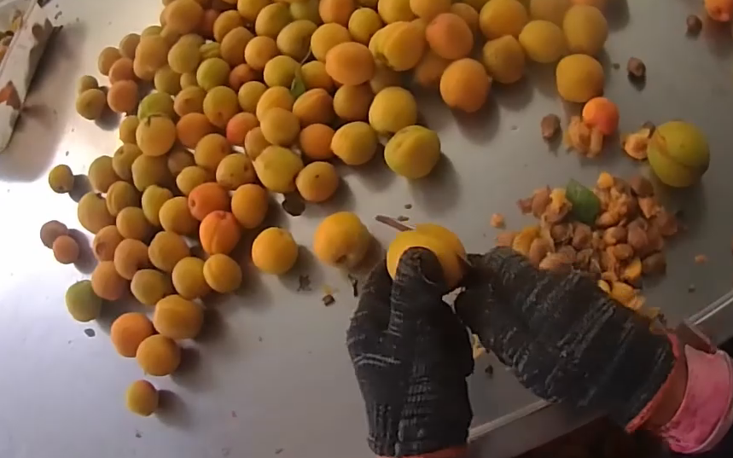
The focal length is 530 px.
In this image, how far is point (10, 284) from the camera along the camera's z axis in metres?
0.643

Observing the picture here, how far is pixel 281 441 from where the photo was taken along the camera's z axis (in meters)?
0.446

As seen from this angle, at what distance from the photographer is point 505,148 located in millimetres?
476

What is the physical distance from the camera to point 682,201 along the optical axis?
384mm

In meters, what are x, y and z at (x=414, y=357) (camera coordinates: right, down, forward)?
(0.026, 0.070, 0.277)

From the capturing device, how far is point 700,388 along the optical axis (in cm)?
23.8

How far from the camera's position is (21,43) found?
0.697 m

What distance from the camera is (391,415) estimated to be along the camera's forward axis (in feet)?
0.911

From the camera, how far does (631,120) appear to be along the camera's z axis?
0.426 metres

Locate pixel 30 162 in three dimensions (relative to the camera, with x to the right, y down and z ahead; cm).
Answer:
(-54.1, -9.0, 71.7)

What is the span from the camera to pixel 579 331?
0.256 m
